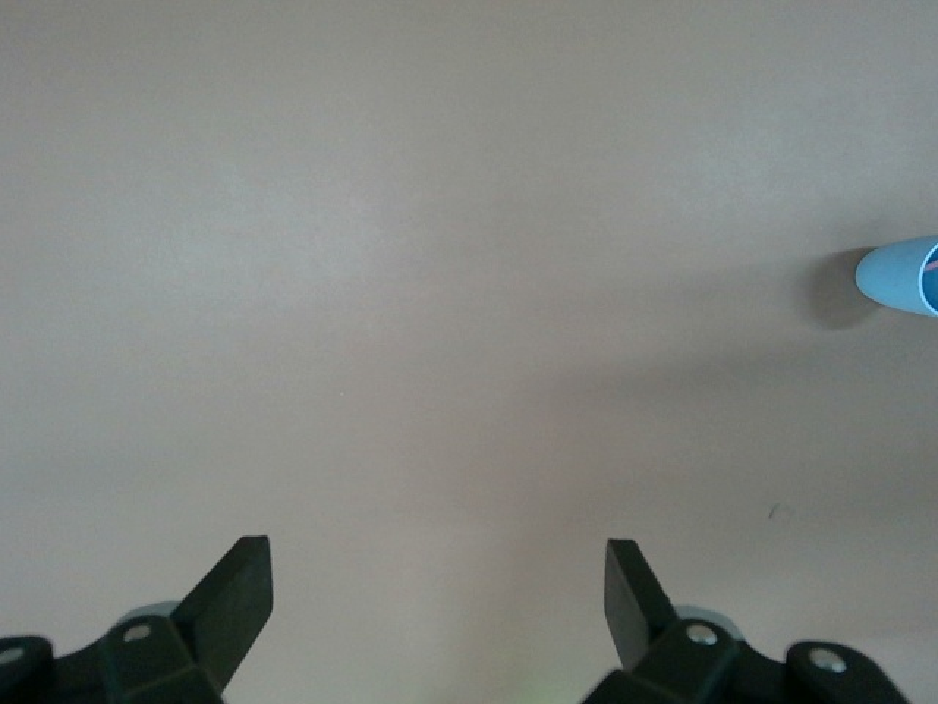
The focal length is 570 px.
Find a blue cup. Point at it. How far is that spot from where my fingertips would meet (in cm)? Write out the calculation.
Where the fingertips would meet: pixel (437, 573), depth ≈ 16.4 cm
Blue cup: pixel (902, 276), depth ≈ 51.7 cm
Forward = object depth - fingertip depth = 51.7 - 16.4 = 35.3 cm
Right of the fingertips ≈ 40.4 cm
Down from the fingertips ≈ -13.7 cm
Distance = sqrt(forward^2 + right^2 + down^2) = sqrt(35.3^2 + 40.4^2 + (-13.7)^2) = 55.4 cm
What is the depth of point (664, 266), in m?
0.589
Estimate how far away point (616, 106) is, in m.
0.563
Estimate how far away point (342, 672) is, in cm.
66.7
